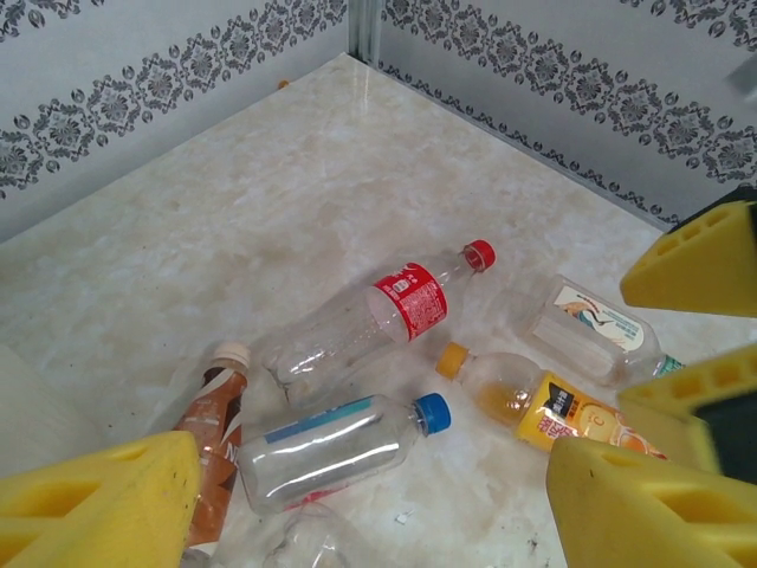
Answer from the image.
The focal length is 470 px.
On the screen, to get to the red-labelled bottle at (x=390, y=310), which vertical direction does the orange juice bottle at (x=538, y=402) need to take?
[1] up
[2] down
1

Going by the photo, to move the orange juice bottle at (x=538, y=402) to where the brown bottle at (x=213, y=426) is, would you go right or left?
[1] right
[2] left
2

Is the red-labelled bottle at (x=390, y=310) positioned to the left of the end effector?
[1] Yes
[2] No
2

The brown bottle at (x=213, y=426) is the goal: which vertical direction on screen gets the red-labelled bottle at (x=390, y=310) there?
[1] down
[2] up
1

